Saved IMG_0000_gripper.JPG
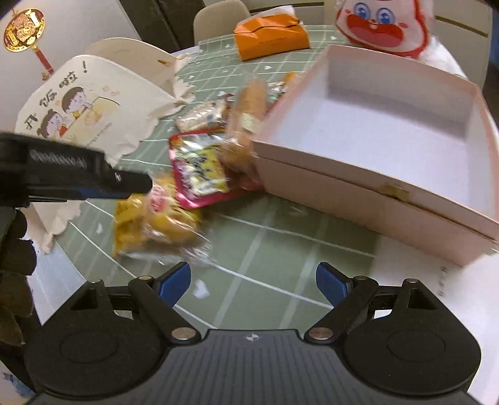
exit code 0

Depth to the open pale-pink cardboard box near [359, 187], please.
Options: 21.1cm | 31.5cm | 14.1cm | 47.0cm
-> 14.1cm
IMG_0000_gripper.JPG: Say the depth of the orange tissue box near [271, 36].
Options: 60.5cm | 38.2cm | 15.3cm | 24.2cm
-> 38.2cm
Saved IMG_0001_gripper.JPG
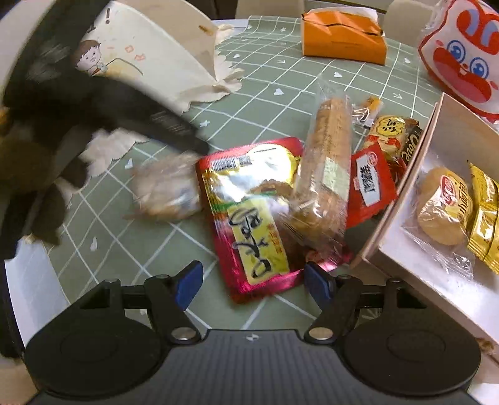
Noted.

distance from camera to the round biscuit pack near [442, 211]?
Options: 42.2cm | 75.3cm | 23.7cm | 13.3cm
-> 13.3cm
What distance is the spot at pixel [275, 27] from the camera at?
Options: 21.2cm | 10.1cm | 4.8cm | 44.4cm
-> 44.4cm
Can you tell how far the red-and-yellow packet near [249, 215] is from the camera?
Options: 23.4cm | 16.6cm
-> 16.6cm
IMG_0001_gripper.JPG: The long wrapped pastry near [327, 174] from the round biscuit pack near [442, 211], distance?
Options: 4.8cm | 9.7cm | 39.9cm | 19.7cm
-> 9.7cm
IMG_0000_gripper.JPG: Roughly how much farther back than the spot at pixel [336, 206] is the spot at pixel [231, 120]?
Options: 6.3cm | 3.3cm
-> 6.3cm
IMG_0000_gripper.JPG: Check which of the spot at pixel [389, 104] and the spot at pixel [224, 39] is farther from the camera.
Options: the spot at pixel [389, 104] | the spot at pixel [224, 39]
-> the spot at pixel [224, 39]
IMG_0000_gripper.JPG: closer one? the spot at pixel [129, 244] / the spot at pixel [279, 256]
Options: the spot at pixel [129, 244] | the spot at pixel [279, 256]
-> the spot at pixel [279, 256]
